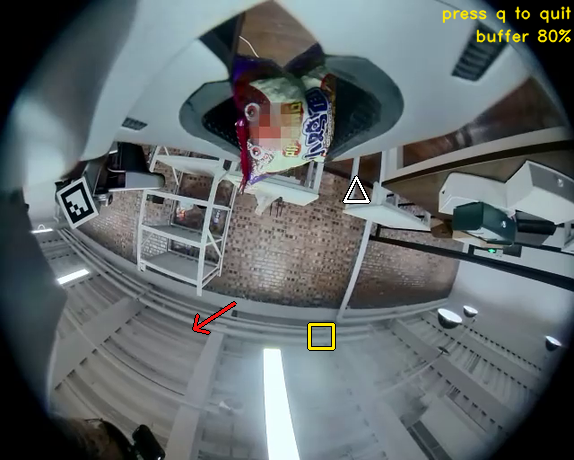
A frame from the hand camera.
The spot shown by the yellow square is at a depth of 6.0 ft.
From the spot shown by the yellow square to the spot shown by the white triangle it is 8.1 ft.
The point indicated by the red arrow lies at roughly 5.3 ft from the camera.
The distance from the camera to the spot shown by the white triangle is 6.8 ft.
